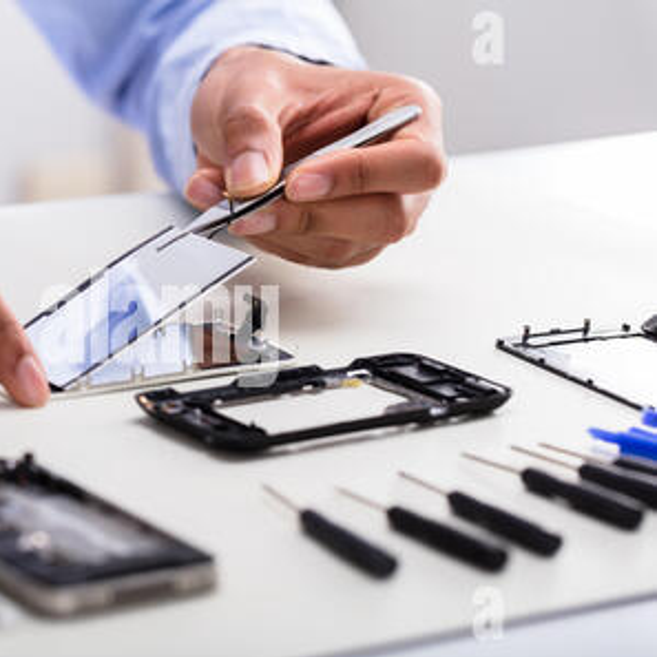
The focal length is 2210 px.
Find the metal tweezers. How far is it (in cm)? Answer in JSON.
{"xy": [277, 191], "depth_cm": 71.6}
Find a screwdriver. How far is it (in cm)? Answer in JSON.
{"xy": [574, 494], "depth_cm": 54.9}
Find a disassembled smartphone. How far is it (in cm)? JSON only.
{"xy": [324, 403], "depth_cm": 61.6}
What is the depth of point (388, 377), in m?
0.631
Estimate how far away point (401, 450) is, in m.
0.585
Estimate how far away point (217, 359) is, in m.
0.654
